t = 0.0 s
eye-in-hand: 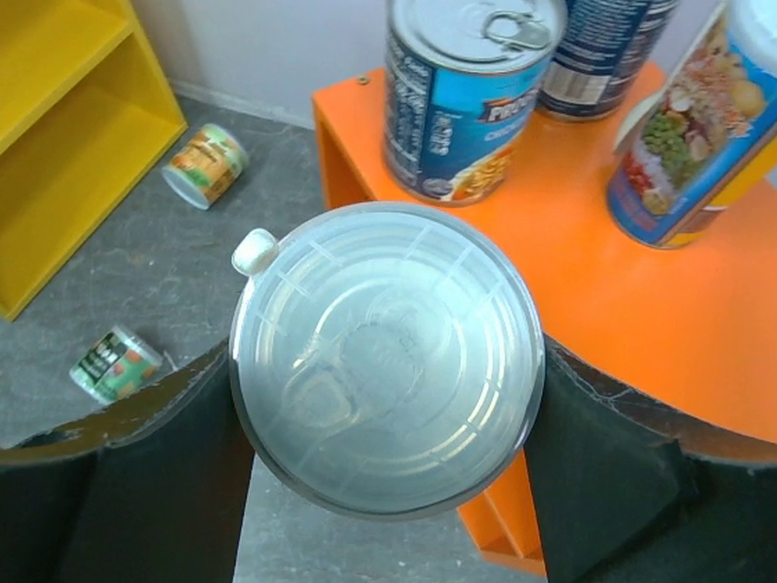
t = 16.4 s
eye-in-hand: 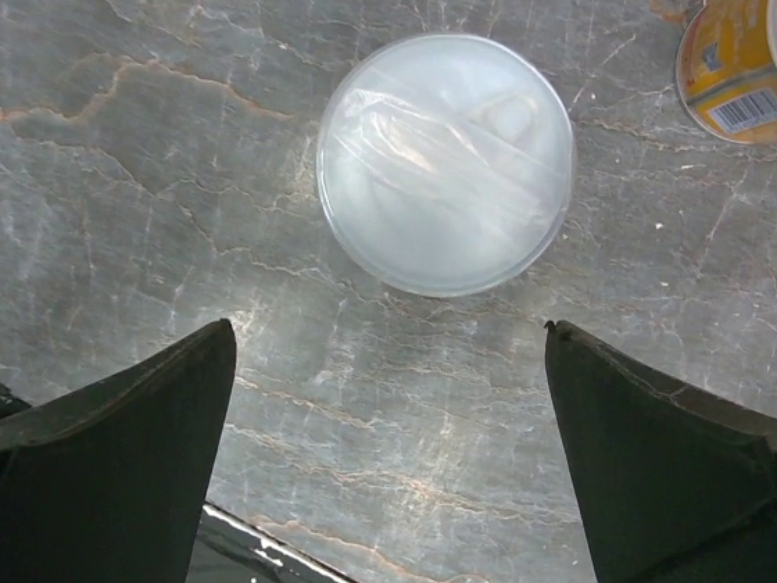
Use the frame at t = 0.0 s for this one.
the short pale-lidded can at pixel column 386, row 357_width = 66 millimetres
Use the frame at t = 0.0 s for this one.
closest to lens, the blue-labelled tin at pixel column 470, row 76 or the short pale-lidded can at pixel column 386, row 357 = The short pale-lidded can
